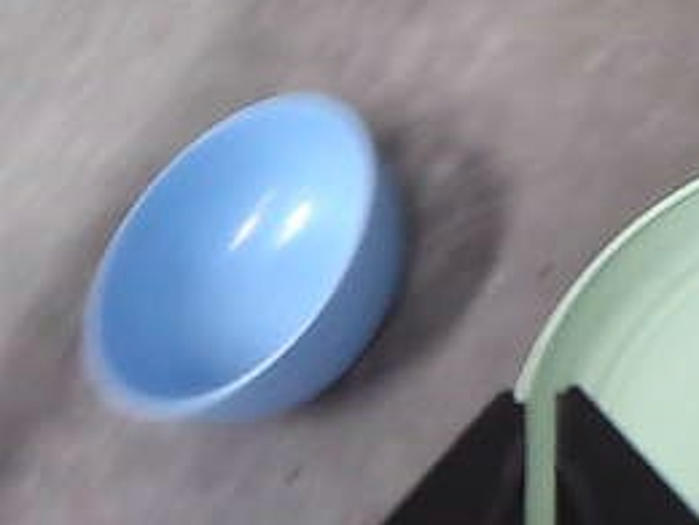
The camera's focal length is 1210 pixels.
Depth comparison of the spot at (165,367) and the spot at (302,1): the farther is the spot at (302,1).
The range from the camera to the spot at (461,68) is 0.523 meters.
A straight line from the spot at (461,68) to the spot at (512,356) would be 0.151 meters long.
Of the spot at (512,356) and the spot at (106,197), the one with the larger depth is the spot at (106,197).
